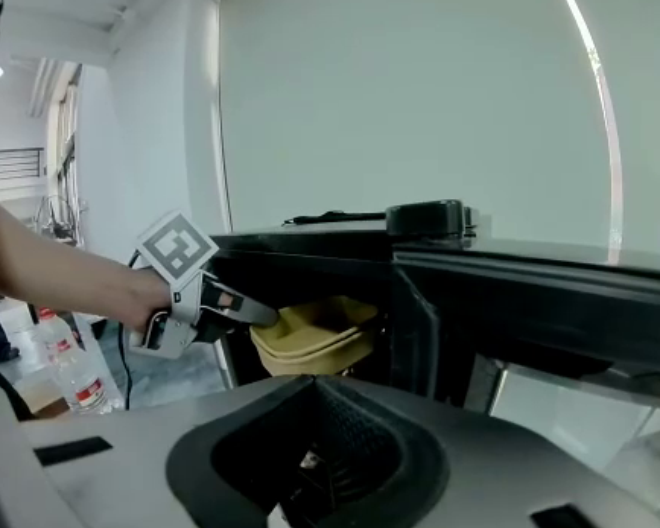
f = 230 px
From this vantage point, how far off is point (136,140) in inches?
Answer:
44 inches
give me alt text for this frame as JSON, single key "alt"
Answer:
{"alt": "A hand wearing a gripper device with a square marker reaches for a yellow container inside a black compartment."}
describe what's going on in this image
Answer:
A person's arm with a gripper device and a square marker on it reaches toward a yellow container in a dark compartment, with a pale wall behind.
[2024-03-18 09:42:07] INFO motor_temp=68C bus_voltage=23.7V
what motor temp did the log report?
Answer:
The log reported a motor temp of 68C.
Which one is more in the foreground, point (178,305) or point (288,54)?
Answer:
point (178,305)
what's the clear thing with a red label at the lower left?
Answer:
a plastic bottle
Is the container at (315,333) in front of point (122,221), as seen from the camera?
Answer:
yep
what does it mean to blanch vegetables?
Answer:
boil briefly, then chill in ice water
